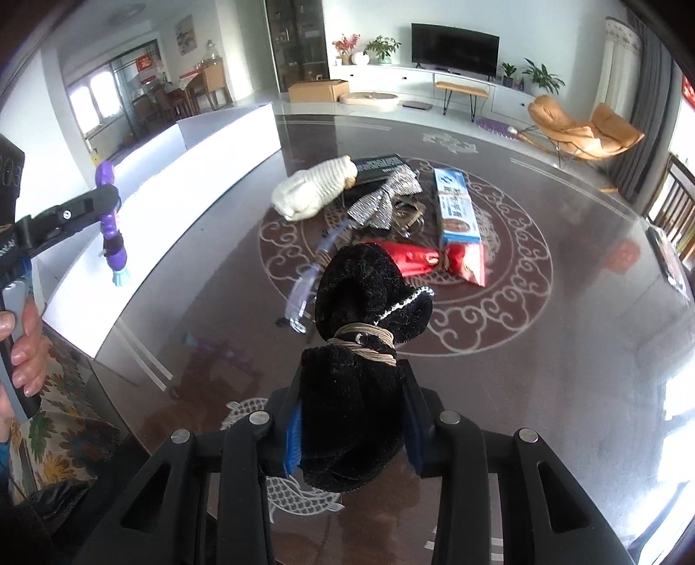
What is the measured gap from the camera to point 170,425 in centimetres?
17.0

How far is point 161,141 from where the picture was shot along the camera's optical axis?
16.49 inches

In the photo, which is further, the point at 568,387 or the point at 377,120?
the point at 377,120

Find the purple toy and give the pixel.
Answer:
[114,226]

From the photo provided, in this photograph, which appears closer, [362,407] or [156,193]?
[362,407]

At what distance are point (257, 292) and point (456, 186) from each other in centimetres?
25.2

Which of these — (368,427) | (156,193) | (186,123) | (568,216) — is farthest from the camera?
(186,123)

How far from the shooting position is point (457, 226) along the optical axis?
243 mm

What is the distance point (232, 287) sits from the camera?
0.25 meters

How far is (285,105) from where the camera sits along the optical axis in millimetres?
2304

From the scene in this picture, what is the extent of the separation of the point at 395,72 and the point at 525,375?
2864 millimetres

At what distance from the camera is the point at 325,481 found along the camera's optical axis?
92 mm

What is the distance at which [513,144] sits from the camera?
1.50m

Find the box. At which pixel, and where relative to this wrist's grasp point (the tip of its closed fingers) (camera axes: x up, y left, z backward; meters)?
(174, 183), offset (0.182, 0.223, -0.129)

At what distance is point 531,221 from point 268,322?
334 millimetres

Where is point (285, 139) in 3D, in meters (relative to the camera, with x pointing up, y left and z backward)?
(0.323, 0.134, -0.461)

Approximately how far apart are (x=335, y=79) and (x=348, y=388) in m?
3.11

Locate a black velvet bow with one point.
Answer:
[361,361]

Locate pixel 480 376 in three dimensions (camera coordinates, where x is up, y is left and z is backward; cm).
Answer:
(-5.9, -9.8, -18.2)

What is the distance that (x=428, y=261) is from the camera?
0.23 metres
